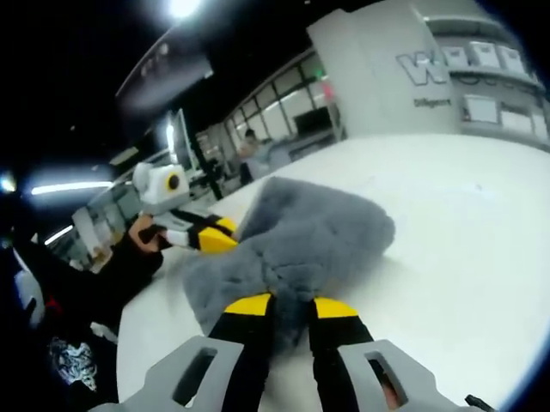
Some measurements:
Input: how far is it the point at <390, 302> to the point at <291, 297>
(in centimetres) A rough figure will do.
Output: 9 centimetres
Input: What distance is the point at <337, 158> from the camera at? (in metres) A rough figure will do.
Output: 0.65 metres
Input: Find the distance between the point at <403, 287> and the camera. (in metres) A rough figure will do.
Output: 0.13 metres
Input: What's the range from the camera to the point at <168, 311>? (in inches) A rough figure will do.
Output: 8 inches
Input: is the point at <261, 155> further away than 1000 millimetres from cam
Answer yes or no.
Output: yes
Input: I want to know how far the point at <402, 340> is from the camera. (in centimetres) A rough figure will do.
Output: 9 centimetres
